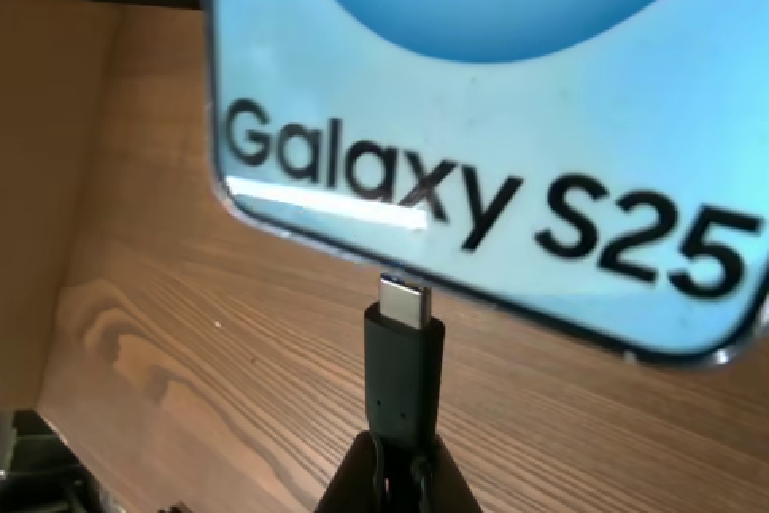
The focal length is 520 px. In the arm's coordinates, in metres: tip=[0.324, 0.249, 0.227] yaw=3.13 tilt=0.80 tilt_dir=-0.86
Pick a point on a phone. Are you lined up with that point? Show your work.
Phone: at (569, 146)
Where the gripper would land if it went straight down: (643, 379)
Error right in the picture: about 0.043 m (measured in the arm's xy plane; from this camera angle, the point appears left of the landing spot)
Error up in the picture: about 0.039 m
Picture right, in the arm's axes = (cos(yaw), sin(yaw)) = (cos(3.13), sin(3.13)) = (-1.000, 0.012)
Picture up, in the arm's axes = (-sin(yaw), cos(yaw)) = (-0.012, -1.000)
Move = error right * picture right + error up * picture up = 0.043 * (-1.000, 0.012) + 0.039 * (-0.012, -1.000) = (-0.043, -0.038) m
New position = tip + move = (0.324, 0.249) + (-0.043, -0.038) = (0.281, 0.211) m
Distance to move = sqrt((-0.043)^2 + (-0.038)^2) = 0.057 m
Lined up (within 0.02 m)? 0.057 >= 0.02, so no
